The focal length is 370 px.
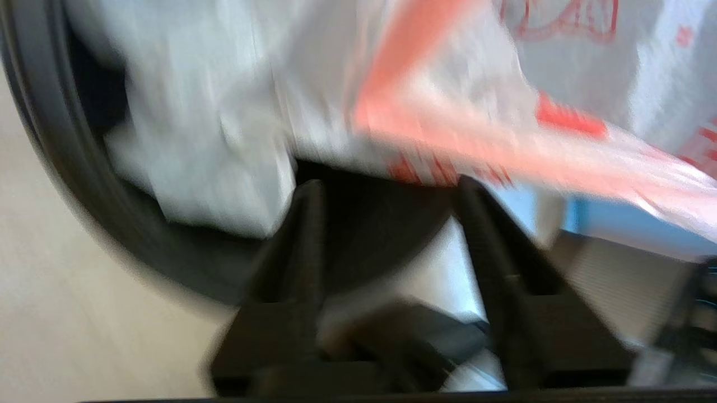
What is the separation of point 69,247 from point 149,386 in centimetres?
19.5

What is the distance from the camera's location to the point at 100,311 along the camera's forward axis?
0.377 meters

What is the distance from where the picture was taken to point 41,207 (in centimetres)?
32.5

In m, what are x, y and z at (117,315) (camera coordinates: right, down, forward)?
(-0.257, 0.116, 0.389)

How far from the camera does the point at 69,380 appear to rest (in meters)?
0.372

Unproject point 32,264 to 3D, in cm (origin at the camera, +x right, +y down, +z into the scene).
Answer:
(-29.5, 5.2, 33.1)

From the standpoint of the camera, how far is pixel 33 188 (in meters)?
0.319

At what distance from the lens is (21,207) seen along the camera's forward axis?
1.038 feet

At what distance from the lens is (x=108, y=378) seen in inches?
15.60

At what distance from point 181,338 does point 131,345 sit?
0.054 m

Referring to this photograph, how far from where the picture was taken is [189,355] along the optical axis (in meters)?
0.454

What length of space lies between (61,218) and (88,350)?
143 mm

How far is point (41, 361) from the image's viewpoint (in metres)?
0.352

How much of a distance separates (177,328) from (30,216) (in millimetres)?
194

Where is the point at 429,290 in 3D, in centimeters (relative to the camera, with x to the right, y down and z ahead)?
(15.3, 17.4, 76.7)

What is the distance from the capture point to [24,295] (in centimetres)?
33.3
